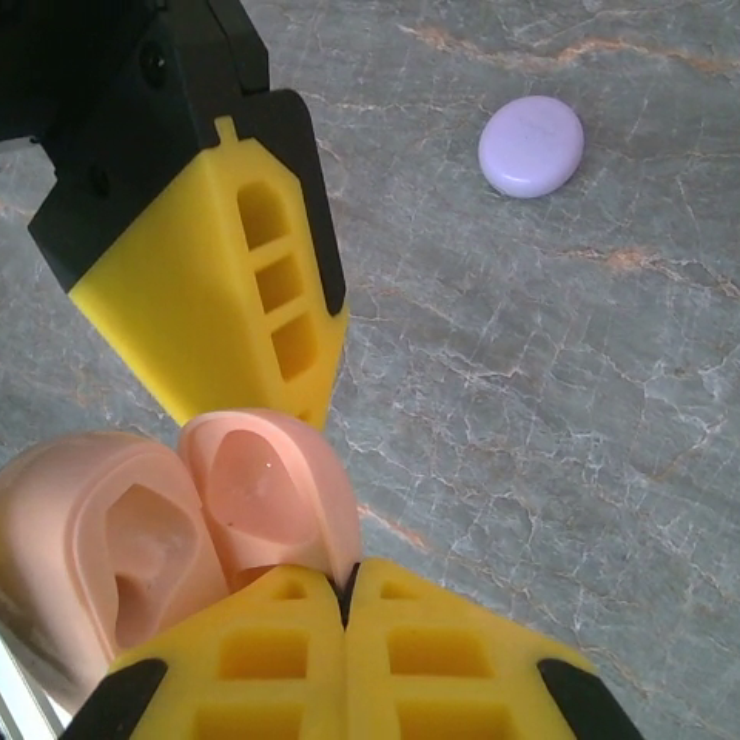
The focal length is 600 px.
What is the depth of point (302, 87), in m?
0.360
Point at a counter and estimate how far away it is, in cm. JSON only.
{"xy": [591, 355], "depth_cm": 28.2}
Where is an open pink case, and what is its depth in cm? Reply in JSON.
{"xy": [113, 555], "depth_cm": 7.5}
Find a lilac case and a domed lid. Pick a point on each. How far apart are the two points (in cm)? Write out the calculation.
Lilac case: at (531, 147), depth ≈ 28.5 cm
Domed lid: at (264, 491), depth ≈ 8.3 cm
Offset across the image ≈ 15.5 cm
Depth offset = 28.5 - 8.3 = 20.2 cm
Total distance = sqrt(offset across the image^2 + depth offset^2) = sqrt(15.5^2 + 20.2^2) = 25.5 cm
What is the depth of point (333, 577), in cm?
8.3
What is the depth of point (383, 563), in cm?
8.8
